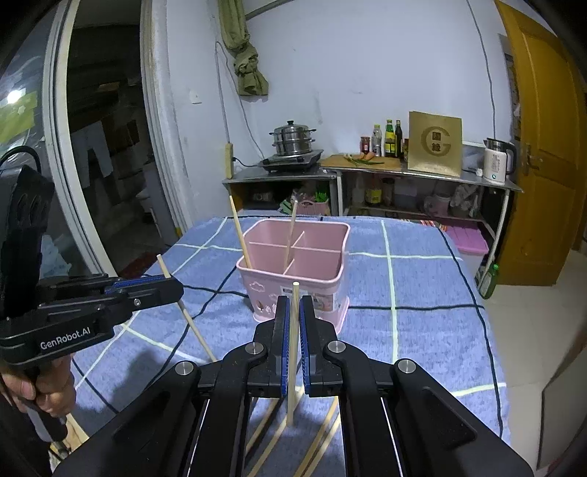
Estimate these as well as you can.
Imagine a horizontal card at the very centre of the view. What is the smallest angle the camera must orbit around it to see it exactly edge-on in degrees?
About 29 deg.
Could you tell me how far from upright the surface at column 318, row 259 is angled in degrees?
About 8 deg.
